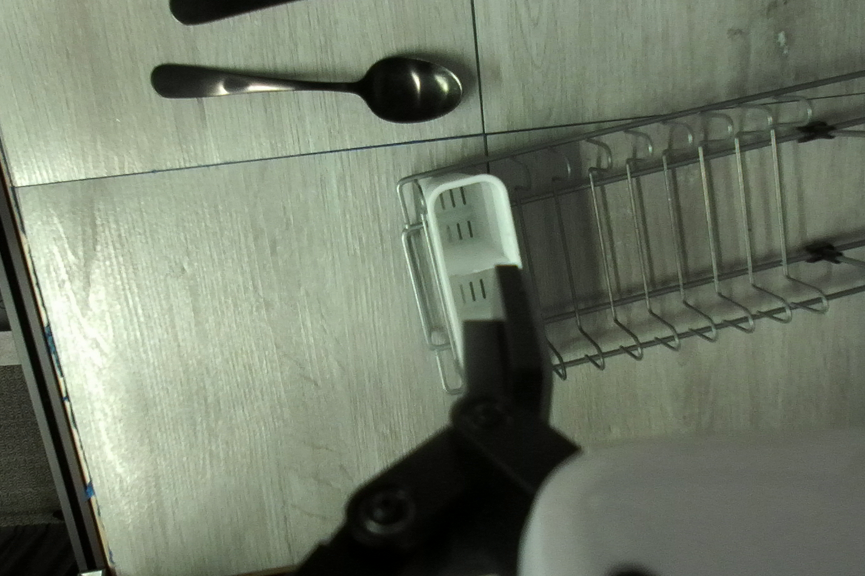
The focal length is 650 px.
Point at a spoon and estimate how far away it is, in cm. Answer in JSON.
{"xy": [408, 87], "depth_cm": 42.5}
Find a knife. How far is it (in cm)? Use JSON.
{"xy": [218, 1], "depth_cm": 40.5}
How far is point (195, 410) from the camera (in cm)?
46.6
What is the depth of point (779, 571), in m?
0.068
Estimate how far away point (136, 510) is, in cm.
47.9
